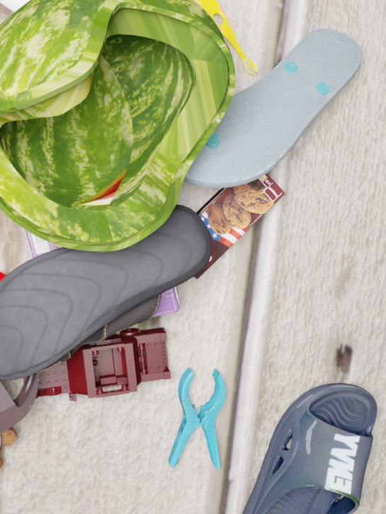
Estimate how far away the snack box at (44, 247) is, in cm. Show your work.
Edge pixels: (30, 250), (179, 308)
Real size across the view ≈ 17.9 cm
Size in the image = sqrt((179 - 30)^2 + (308 - 250)^2) = 160 px
Focal length ≈ 660 px
Depth = focal length * real size / size in the image = 660 * 17.9 / 160 = 73.8 cm
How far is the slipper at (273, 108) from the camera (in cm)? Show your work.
Edge pixels: (340, 32), (206, 186)
Real size across the view ≈ 22.8 cm
Size in the image = sqrt((340 - 206)^2 + (186 - 32)^2) = 204 px
Depth = focal length * real size / size in the image = 660 * 22.8 / 204 = 73.8 cm
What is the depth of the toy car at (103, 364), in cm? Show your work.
Edge pixels: (37, 395), (166, 346)
Real size across the view ≈ 15.7 cm
Size in the image = sqrt((166 - 37)^2 + (395 - 346)^2) = 138 px
Depth = focal length * real size / size in the image = 660 * 15.7 / 138 = 75.1 cm
